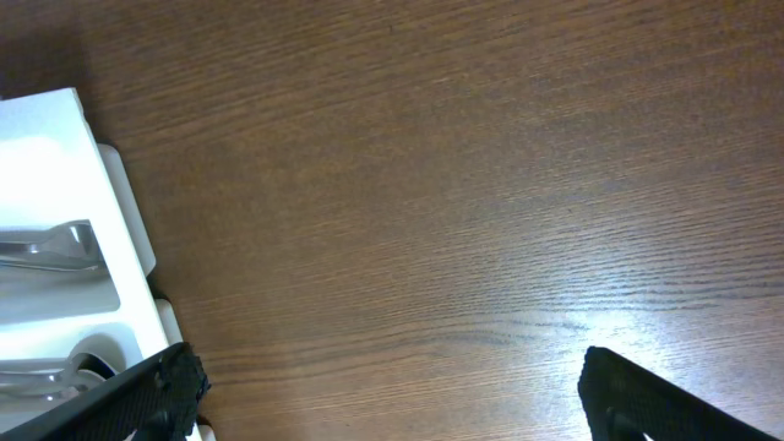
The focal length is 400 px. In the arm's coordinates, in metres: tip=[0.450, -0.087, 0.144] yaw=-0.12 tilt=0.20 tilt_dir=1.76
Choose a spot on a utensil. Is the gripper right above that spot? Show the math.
Utensil: at (61, 249)
Spot straight below the gripper: (404, 217)
Gap right in the image ≈ -0.225 m
Gap up in the image ≈ -0.025 m
Image right, in the arm's axes = (cos(yaw), sin(yaw)) = (cos(-0.12), sin(-0.12)) = (0.993, -0.120)
Image up, in the arm's axes = (-sin(yaw), cos(yaw)) = (0.120, 0.993)
Move = gap right · image right + gap up · image up = -0.225 · (0.993, -0.120) + (-0.025) · (0.120, 0.993) = (-0.226, 0.002) m
Target = tip + move = (0.450, -0.087) + (-0.226, 0.002) = (0.224, -0.085) m
Length of the move = √((-0.226)² + 0.002²) = 0.226 m
Lined up (within 0.02 m)? 0.226 ≥ 0.02, so no
